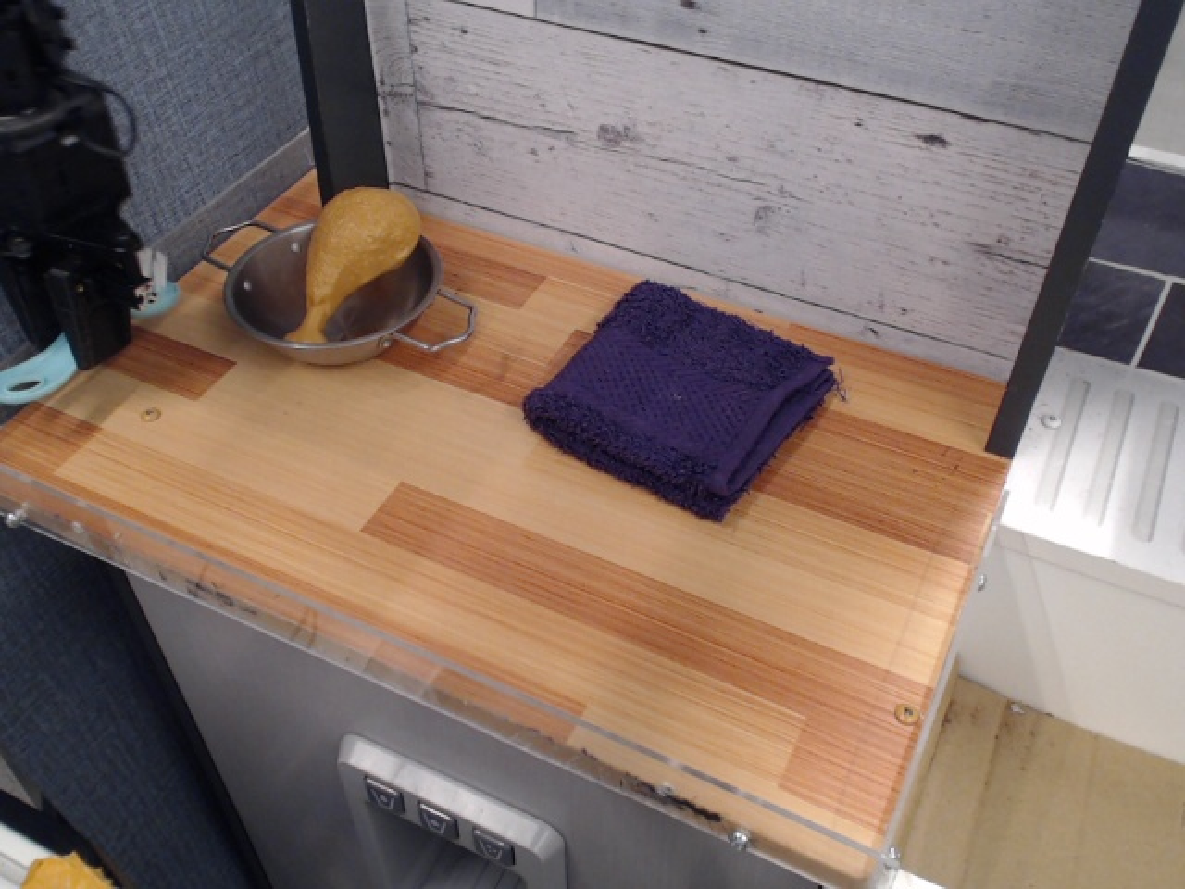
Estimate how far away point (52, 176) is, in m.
0.43
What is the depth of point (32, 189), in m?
0.43
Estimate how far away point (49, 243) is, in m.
0.46
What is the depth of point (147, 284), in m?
0.45
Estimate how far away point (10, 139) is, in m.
0.41
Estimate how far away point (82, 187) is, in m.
0.45
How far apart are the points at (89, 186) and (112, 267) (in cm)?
3.4
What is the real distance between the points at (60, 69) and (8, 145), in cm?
3.4
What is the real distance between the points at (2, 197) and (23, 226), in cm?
1.3
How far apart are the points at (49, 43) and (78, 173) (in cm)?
5.3
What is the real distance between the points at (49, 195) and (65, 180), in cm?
0.9
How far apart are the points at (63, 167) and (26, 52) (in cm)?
4.7
